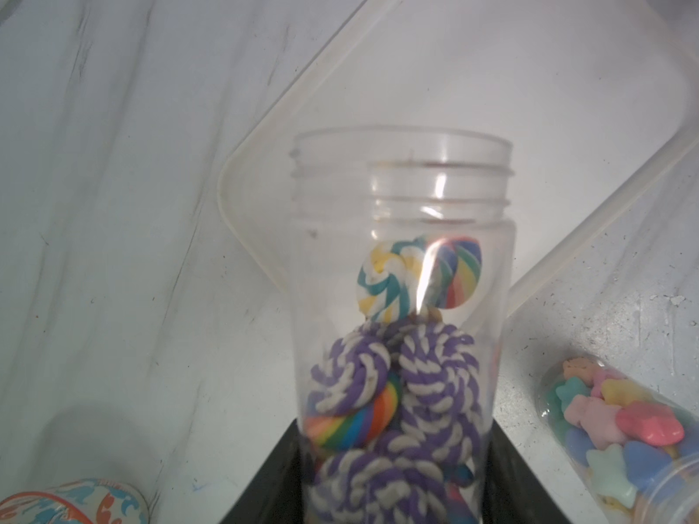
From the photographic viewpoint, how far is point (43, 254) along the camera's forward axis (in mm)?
289

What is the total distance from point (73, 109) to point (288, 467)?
0.334 meters

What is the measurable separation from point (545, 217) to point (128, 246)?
32.8 cm

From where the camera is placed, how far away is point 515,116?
0.194 m

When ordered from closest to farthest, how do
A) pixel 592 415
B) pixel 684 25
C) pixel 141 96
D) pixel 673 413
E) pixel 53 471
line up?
pixel 673 413 → pixel 592 415 → pixel 684 25 → pixel 141 96 → pixel 53 471

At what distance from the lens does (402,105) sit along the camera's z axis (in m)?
0.211

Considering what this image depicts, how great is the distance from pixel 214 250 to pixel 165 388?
4.63 inches

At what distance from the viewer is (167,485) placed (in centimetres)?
27.3

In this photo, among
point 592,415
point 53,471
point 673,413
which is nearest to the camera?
point 673,413

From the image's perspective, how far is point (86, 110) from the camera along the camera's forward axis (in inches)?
10.76

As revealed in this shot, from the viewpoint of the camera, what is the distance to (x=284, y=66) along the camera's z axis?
0.232m

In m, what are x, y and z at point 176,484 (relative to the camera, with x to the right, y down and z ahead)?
(-0.144, 0.177, 0.272)

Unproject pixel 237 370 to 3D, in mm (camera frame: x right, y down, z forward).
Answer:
(-89, 83, 254)

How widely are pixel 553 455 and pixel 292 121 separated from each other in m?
0.305

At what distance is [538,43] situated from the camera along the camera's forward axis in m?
0.188

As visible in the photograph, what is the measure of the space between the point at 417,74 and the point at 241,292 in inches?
8.07

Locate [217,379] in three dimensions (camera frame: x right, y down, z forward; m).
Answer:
(-0.106, 0.090, 0.258)

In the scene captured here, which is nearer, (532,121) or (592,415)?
(592,415)

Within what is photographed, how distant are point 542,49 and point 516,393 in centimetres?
23.0

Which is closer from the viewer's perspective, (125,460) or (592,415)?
(592,415)

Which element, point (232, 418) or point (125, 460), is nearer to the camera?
point (232, 418)

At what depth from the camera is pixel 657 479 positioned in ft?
0.340

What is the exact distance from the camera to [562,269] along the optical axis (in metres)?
0.193
